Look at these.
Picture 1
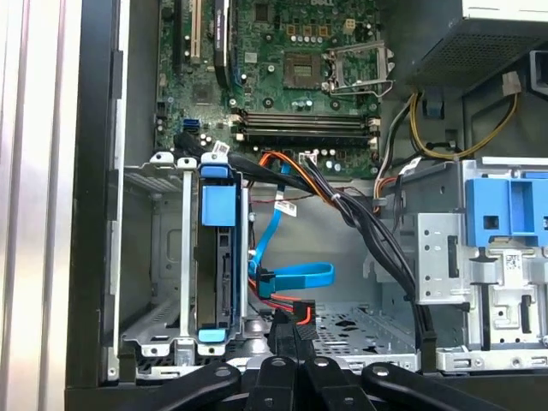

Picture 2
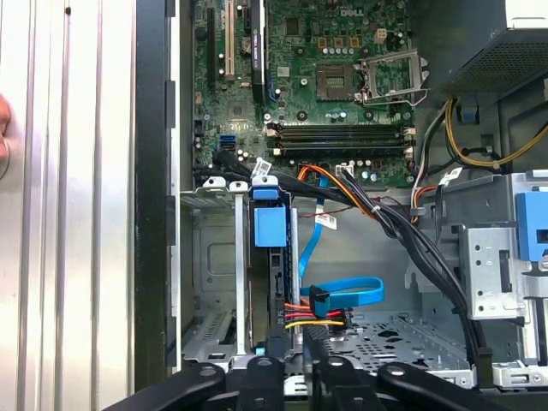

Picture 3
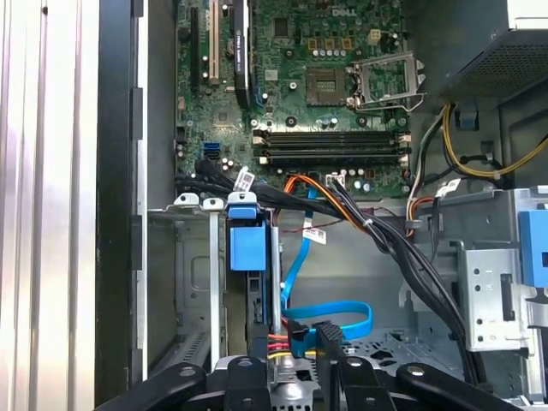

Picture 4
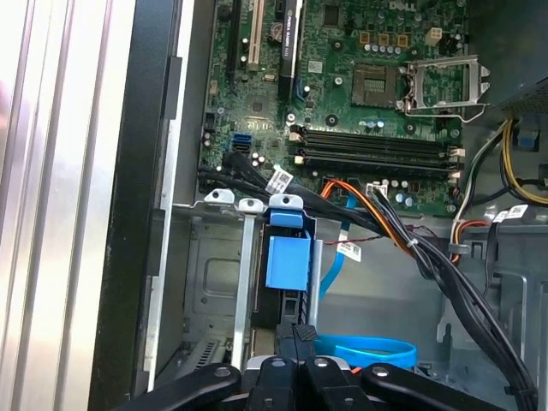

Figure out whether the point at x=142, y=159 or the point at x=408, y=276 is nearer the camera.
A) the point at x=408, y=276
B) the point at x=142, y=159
B

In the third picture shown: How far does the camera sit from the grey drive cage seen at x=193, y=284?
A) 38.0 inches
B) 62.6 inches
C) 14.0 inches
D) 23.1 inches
C

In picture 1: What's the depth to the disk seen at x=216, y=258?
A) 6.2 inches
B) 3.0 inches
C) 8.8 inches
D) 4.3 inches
C

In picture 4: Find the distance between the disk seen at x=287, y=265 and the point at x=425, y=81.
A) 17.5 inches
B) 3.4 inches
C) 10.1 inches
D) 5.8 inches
C

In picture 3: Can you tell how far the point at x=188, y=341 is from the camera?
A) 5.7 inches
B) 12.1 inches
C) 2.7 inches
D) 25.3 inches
B

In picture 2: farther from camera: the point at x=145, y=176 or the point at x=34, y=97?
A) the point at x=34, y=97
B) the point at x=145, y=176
A

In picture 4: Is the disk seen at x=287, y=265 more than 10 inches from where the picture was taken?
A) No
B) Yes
A

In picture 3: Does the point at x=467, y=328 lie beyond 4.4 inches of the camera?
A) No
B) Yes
B

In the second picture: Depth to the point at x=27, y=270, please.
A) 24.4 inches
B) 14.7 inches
B

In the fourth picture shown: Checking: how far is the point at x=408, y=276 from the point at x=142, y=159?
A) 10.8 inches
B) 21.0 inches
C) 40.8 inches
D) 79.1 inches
A

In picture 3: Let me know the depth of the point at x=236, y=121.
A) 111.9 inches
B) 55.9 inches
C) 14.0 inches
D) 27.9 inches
C

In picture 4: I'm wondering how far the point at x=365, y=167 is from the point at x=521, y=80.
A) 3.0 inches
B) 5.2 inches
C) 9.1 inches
B

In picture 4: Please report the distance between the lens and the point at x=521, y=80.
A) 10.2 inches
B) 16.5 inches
A

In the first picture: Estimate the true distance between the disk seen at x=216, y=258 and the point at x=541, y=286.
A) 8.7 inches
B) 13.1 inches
A

